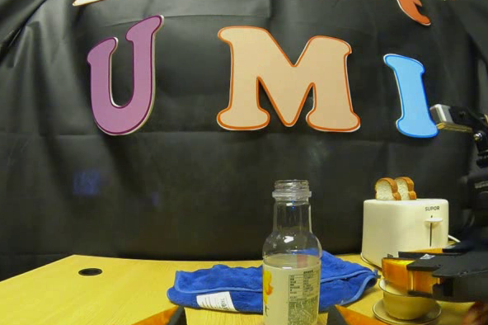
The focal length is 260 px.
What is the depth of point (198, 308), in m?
0.375
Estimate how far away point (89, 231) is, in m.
0.611
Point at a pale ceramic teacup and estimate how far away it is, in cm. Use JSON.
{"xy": [405, 306], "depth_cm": 25.6}
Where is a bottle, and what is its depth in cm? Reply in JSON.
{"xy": [292, 252], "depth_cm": 26.3}
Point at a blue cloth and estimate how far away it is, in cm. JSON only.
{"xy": [233, 281], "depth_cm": 42.1}
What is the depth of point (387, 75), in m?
0.604
